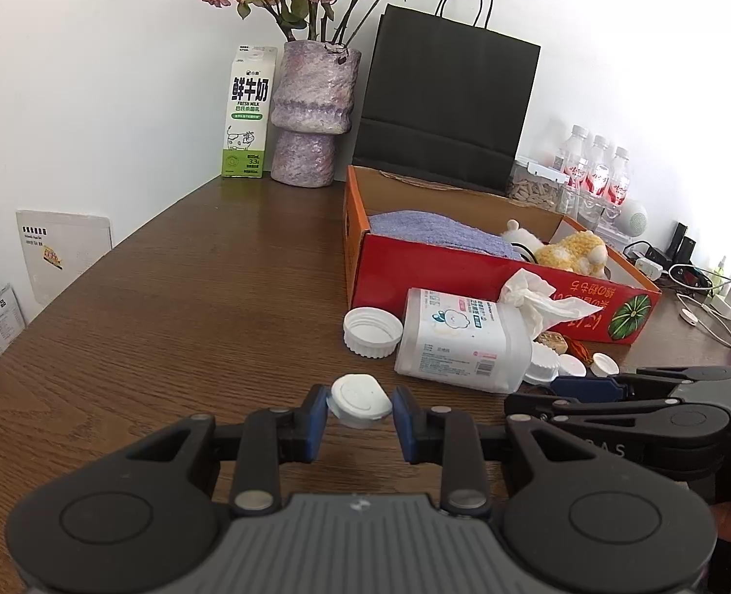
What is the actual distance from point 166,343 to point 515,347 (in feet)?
0.744

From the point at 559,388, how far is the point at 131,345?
29.5 centimetres

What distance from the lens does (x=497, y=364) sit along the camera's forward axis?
0.687 feet

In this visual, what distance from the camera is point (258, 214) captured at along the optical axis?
439mm

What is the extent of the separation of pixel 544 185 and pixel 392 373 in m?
0.490

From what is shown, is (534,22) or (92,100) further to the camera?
(92,100)

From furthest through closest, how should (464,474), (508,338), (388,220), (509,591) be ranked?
(388,220) > (508,338) > (464,474) > (509,591)

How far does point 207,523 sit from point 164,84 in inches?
31.46

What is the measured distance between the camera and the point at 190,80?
0.567 m

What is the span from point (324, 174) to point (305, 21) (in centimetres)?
26.3

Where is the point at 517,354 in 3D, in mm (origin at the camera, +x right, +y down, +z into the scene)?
(94, 35, 208)

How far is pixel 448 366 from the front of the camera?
21.7 cm

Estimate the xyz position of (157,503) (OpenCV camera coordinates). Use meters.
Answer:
(-0.038, 0.038, 0.050)

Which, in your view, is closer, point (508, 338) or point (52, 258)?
point (508, 338)

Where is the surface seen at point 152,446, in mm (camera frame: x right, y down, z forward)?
(-53, 37, 74)

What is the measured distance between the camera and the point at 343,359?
0.788ft

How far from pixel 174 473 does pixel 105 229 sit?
0.925 m

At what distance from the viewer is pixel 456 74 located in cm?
47.4

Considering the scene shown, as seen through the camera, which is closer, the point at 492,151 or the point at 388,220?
the point at 388,220

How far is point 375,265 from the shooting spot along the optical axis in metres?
0.254

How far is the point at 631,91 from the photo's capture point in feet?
1.731

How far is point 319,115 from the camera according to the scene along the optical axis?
1.651ft

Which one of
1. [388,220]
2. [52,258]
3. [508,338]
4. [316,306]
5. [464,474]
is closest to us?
[464,474]
